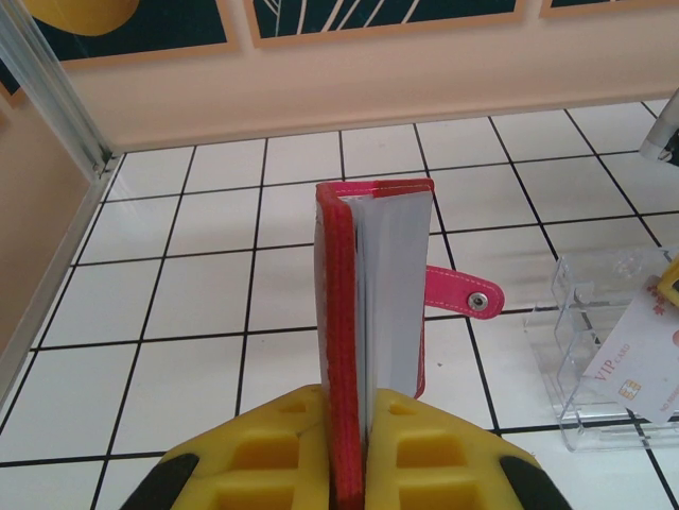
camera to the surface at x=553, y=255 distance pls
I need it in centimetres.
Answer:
40.5 centimetres.
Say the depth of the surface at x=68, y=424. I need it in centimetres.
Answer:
34.2 centimetres.
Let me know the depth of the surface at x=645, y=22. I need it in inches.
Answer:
20.2 inches.
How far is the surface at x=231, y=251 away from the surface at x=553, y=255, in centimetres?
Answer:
32.4 centimetres.
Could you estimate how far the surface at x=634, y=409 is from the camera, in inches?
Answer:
11.0 inches.
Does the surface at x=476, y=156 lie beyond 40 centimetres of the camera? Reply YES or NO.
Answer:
YES.
